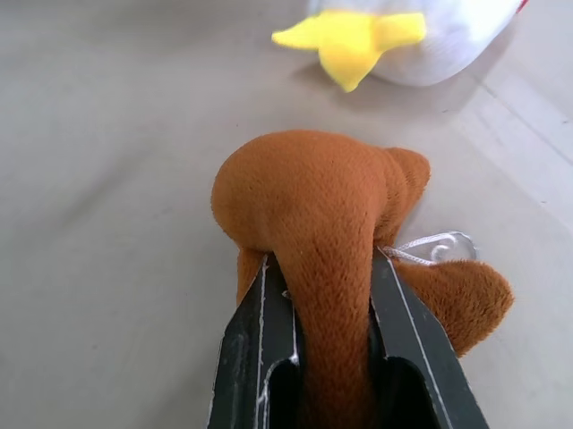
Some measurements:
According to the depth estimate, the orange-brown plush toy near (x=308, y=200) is 0.071 metres from the camera.
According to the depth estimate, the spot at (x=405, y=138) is 0.153 metres from the camera.
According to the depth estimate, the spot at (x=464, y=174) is 0.150 metres from the camera.
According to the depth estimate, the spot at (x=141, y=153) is 0.127 metres from the camera.
